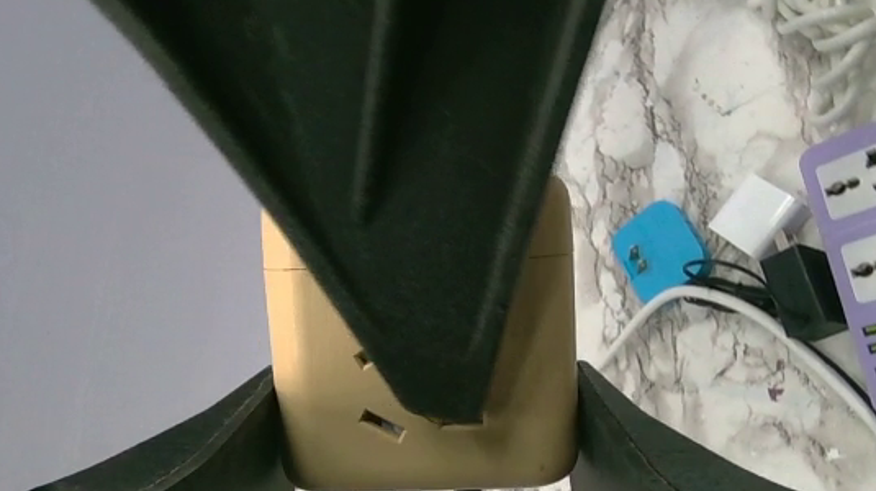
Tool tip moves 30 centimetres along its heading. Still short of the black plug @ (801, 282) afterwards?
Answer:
nope
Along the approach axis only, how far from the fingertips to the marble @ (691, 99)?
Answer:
approx. 327 millimetres
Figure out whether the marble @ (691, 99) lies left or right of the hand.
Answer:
right
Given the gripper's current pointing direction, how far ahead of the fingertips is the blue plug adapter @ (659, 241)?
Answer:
approx. 231 millimetres
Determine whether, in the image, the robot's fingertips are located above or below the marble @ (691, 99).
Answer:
below
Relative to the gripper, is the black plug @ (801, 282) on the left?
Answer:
nope
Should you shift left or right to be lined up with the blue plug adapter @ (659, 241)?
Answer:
right
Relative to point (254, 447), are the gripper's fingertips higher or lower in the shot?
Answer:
higher
